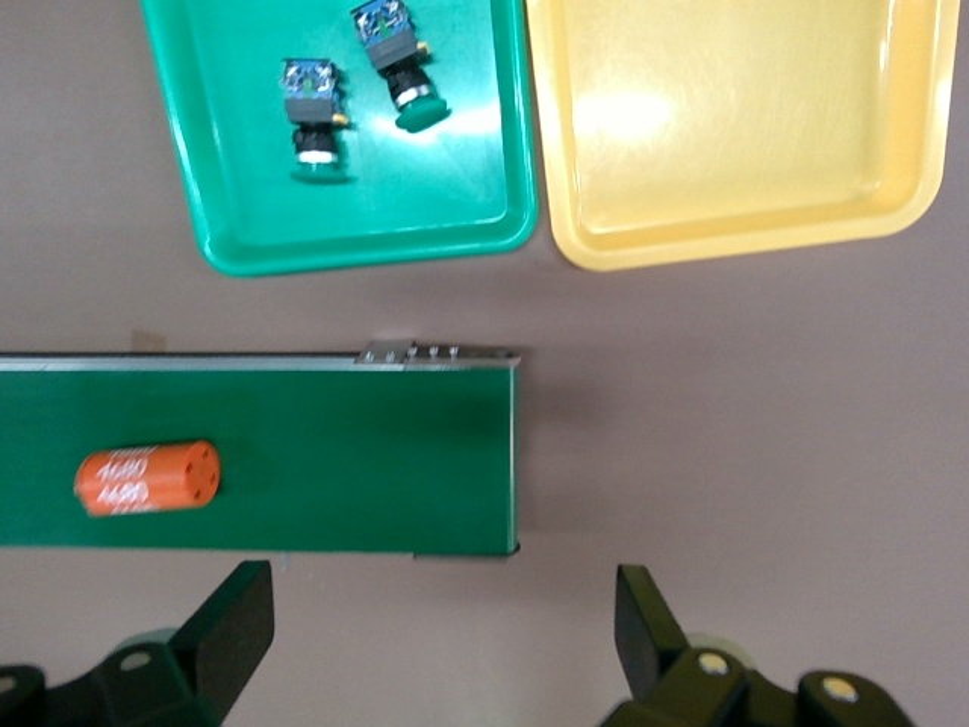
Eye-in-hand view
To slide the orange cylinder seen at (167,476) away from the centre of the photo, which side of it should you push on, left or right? right
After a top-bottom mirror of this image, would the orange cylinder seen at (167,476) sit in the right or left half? left
